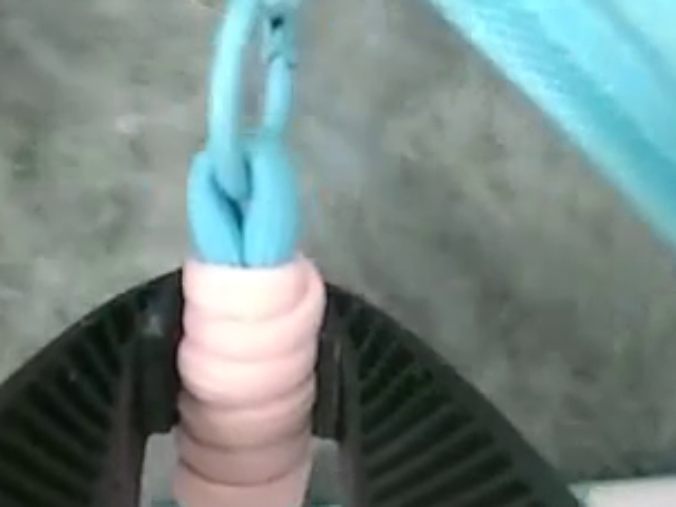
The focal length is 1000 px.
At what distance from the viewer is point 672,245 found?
0.180m

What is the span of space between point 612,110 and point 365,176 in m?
0.043

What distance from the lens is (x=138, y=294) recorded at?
4.96 inches

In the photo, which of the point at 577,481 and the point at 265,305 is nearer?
the point at 265,305

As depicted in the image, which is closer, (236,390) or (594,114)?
(236,390)

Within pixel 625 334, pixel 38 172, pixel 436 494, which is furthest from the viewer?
pixel 625 334

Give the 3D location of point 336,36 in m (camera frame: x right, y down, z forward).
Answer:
(0.000, -0.035, 0.162)

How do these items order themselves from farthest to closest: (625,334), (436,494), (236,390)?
(625,334)
(236,390)
(436,494)

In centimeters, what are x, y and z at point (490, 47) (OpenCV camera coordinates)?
(2.6, -3.4, 16.6)

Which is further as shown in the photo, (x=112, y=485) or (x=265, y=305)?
(x=265, y=305)

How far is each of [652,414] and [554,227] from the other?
4.0 cm

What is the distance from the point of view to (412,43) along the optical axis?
164mm

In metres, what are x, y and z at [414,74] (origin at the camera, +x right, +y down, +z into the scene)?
(0.013, -0.030, 0.165)

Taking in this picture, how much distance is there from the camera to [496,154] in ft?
0.562

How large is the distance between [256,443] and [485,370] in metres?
0.066

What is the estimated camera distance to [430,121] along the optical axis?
168mm

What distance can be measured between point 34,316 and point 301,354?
0.198ft

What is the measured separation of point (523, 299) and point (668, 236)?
2.8cm

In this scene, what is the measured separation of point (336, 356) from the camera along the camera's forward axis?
123 mm

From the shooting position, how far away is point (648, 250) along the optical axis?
180 mm

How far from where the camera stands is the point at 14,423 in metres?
0.101

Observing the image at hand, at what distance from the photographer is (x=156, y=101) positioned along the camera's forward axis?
159mm
